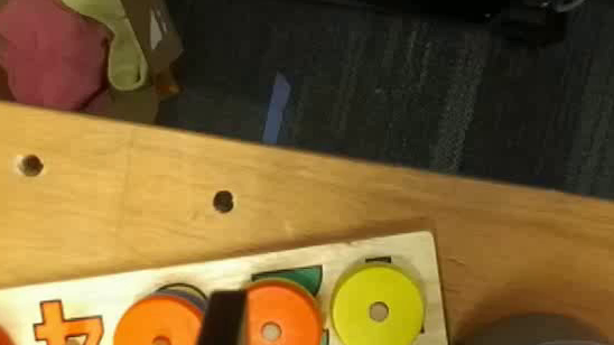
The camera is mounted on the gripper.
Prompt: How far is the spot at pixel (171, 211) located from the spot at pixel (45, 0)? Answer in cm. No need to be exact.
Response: Approximately 95 cm.

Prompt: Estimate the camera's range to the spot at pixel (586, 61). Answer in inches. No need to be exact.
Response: Approximately 48 in.

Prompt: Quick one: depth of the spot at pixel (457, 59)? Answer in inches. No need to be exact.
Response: Approximately 48 in.

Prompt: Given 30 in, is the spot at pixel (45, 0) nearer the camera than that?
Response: No.

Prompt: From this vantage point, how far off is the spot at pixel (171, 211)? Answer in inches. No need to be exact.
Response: Approximately 13 in.

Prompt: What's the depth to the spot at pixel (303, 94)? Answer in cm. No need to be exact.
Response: Approximately 124 cm.

